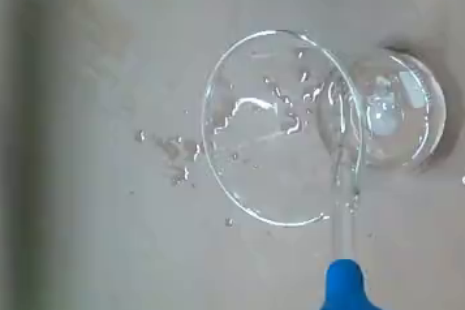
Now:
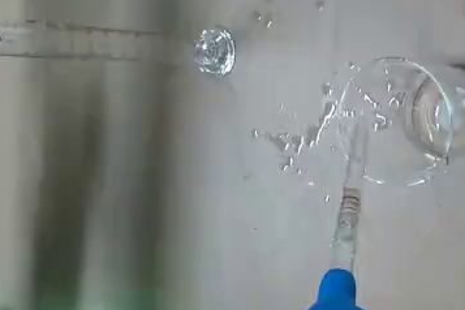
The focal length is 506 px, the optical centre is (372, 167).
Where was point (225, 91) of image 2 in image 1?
[103, 80]
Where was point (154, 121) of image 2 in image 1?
[21, 118]
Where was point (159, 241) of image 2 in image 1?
[35, 267]
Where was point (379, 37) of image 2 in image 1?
[289, 9]
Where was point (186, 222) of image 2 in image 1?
[65, 245]
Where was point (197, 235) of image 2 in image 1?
[78, 261]
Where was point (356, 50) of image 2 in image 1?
[260, 27]
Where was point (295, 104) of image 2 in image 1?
[186, 99]
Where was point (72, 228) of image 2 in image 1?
out of view
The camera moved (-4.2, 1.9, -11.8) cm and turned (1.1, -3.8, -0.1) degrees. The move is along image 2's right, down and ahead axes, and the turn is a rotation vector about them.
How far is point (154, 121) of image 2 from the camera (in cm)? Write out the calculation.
Same point in image 1: (21, 118)
Lens distortion: too large to triangulate
Depth by eye ≈ 66.1 cm
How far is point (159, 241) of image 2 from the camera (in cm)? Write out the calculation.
Same point in image 1: (35, 267)
Lens distortion: too large to triangulate
Depth by eye ≈ 69.2 cm
